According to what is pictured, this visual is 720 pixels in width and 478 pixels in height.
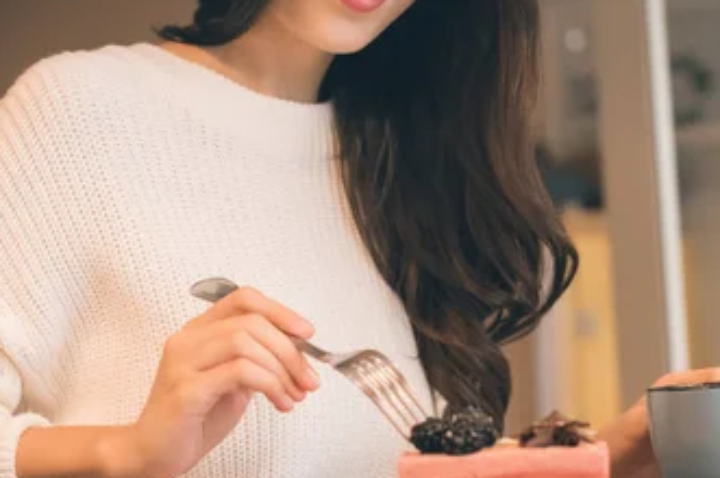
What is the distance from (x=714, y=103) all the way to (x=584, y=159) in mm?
1250

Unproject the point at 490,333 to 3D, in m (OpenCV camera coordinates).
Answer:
(0.14, 0.10, 1.82)

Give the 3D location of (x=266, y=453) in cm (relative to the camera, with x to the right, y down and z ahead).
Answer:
(-8, 19, 149)

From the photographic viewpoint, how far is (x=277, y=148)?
5.60 ft

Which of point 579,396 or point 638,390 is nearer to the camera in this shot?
point 638,390

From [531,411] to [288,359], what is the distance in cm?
465

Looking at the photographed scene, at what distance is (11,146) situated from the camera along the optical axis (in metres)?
1.52

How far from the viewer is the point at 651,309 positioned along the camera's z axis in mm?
3508

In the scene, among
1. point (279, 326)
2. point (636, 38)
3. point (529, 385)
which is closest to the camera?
point (279, 326)

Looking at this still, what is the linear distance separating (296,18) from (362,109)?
0.19 meters

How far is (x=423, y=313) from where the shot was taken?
172 centimetres

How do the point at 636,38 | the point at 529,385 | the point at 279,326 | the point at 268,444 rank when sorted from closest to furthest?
1. the point at 279,326
2. the point at 268,444
3. the point at 636,38
4. the point at 529,385

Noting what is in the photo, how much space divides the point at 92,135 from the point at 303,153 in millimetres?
266

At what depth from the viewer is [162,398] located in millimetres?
1123

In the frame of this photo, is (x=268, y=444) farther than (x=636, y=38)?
No

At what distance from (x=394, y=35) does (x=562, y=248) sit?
301 millimetres

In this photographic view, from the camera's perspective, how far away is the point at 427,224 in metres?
1.75

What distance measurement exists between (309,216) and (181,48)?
23 centimetres

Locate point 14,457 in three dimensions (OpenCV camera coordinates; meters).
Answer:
(-0.26, 0.17, 1.26)

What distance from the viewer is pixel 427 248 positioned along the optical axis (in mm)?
1744

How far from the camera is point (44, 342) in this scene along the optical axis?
148 centimetres

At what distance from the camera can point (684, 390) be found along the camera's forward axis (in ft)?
3.73
